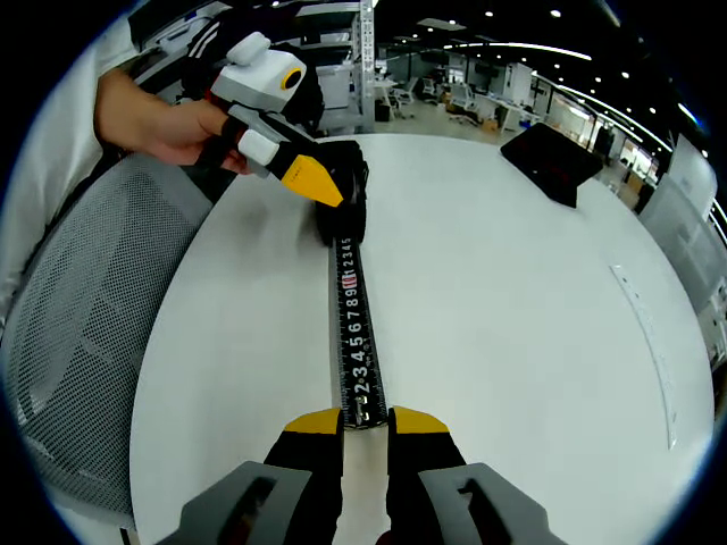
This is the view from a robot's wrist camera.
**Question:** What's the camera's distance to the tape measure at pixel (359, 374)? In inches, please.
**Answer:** around 4.7 inches

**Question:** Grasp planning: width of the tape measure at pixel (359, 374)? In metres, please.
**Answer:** around 0.021 metres

